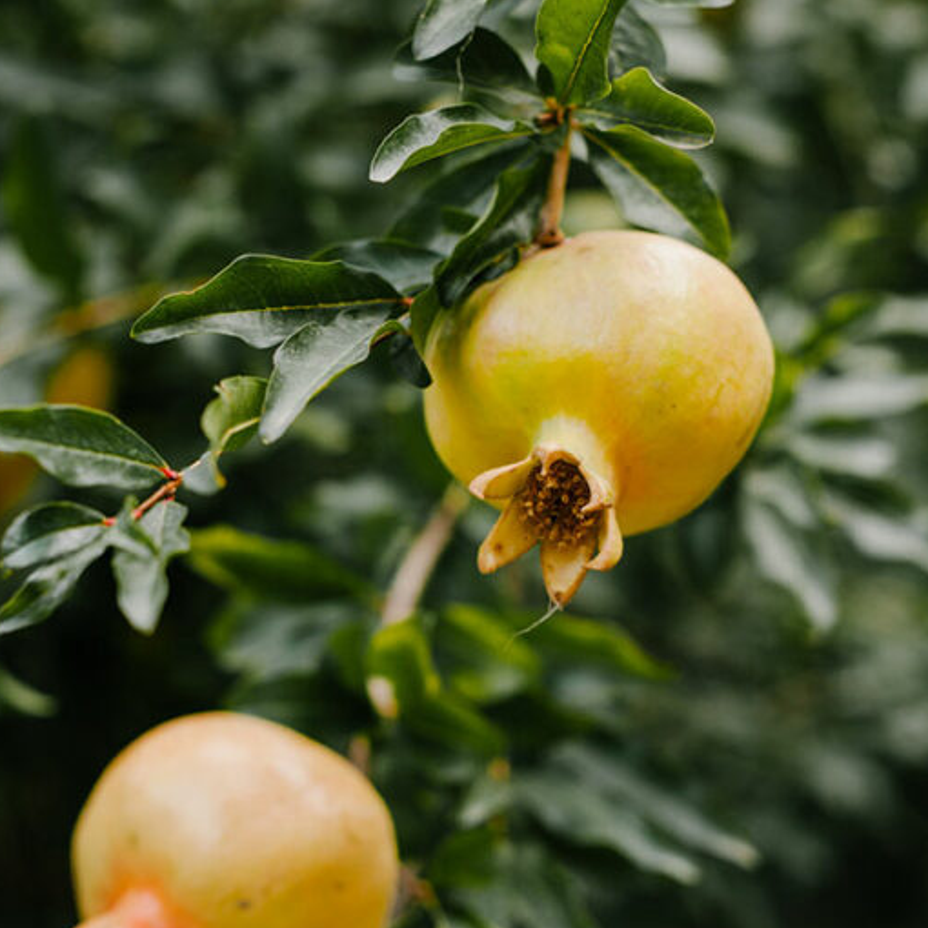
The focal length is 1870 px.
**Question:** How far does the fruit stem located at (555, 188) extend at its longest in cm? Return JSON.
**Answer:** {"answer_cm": 3}

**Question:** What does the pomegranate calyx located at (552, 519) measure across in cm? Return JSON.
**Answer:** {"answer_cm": 3}

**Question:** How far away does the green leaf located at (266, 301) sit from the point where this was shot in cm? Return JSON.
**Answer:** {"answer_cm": 39}

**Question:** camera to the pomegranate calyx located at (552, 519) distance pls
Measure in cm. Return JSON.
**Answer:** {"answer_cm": 39}

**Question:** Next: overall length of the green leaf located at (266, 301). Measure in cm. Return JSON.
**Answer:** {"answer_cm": 5}

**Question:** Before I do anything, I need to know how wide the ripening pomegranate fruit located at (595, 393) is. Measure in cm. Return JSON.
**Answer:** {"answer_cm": 8}

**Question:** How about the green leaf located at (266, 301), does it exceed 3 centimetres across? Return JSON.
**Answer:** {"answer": false}

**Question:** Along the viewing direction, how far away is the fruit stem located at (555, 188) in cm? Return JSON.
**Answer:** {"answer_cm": 41}

